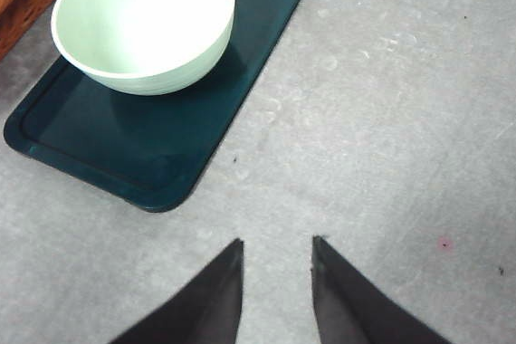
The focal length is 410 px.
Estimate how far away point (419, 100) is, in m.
0.33
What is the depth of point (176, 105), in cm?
33.0
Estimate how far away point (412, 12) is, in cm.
36.7
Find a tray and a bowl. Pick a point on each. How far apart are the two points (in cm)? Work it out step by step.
Tray: at (143, 148), depth ≈ 31.3 cm
Bowl: at (143, 18), depth ≈ 35.0 cm
Difference in the image plane ≈ 11.2 cm
Depth difference = 35.0 - 31.3 = 3.7 cm
Distance = √(difference in the image plane² + depth difference²) = √(11.2² + 3.7²) = 11.8 cm
